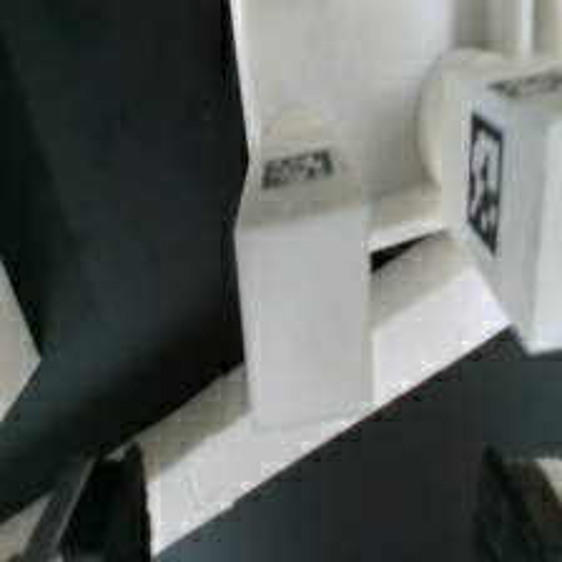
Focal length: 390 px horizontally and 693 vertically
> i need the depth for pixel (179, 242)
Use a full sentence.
In this image, the depth of pixel (179, 242) is roughly 18.3 cm.
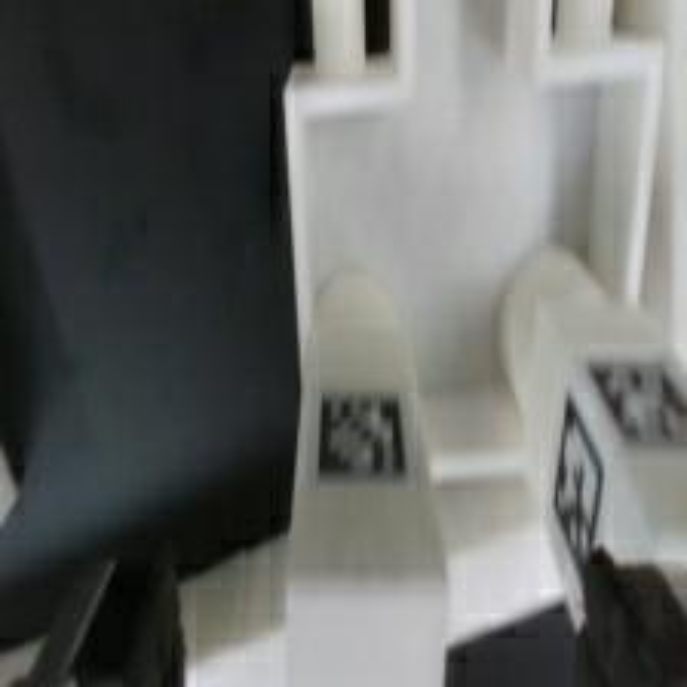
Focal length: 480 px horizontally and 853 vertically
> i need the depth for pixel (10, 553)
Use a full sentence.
In this image, the depth of pixel (10, 553) is roughly 19.6 cm.
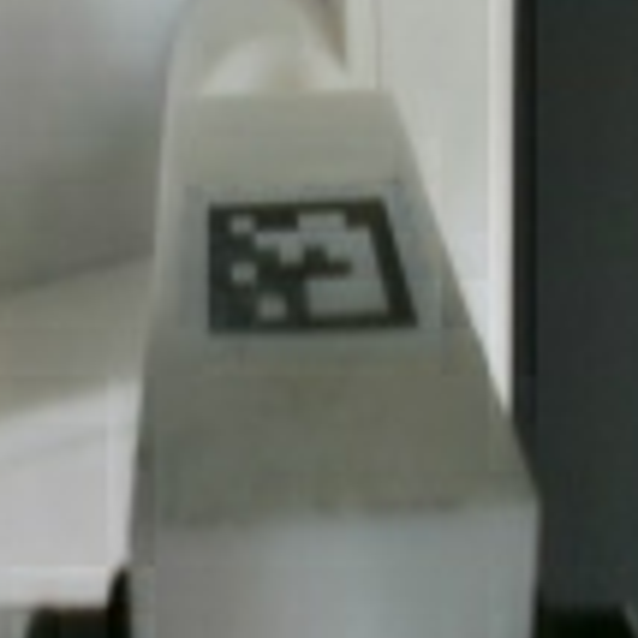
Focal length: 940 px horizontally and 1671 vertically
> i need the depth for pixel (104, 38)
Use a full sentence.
In this image, the depth of pixel (104, 38) is roughly 16.2 cm.
